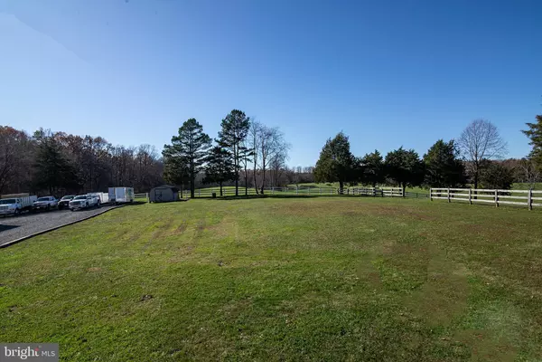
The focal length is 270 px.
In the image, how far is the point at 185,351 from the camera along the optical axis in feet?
12.2

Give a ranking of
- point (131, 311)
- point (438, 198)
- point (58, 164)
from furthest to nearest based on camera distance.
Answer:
1. point (58, 164)
2. point (438, 198)
3. point (131, 311)

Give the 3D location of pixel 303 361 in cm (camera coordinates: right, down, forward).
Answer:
(42, 229, 346)

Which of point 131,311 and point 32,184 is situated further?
point 32,184

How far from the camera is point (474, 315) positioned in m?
4.45

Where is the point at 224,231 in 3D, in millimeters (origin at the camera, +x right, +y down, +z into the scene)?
(-2173, 2342, 12711)

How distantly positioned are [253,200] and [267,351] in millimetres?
28622

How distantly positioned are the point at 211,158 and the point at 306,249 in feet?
125

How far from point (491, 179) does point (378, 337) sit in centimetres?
3705

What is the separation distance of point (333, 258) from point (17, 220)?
2553cm

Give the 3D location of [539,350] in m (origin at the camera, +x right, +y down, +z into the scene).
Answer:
(3.47, 2.19, 3.52)

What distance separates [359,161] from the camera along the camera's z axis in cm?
4791

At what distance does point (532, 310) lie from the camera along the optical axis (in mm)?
4465

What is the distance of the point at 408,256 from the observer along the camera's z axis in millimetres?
7617

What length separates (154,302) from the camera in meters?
5.33

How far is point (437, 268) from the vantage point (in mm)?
6637

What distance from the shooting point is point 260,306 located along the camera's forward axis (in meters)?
4.97

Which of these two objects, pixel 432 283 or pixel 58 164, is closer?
pixel 432 283

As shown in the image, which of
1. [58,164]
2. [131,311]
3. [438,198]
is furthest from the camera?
[58,164]

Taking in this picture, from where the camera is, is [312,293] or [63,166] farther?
[63,166]

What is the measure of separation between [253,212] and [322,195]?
26.2 metres

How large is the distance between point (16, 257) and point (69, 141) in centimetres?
7168

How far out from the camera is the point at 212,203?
30438mm
